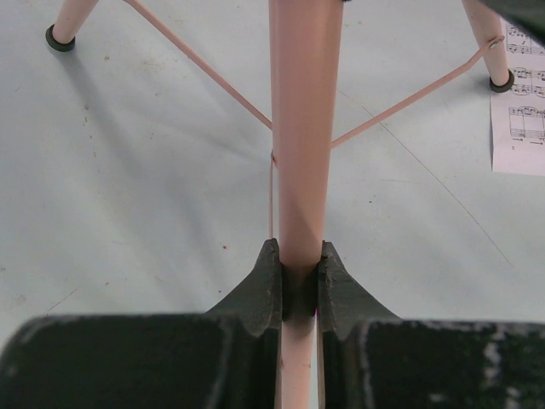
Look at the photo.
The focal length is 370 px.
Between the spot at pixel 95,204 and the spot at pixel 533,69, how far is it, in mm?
406 mm.
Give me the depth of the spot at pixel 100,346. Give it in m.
0.035 m.
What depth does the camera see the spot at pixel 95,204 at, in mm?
304 mm.
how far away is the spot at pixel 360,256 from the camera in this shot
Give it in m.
0.293 m.
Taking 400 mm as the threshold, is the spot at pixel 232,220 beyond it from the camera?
No.
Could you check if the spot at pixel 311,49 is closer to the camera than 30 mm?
No.
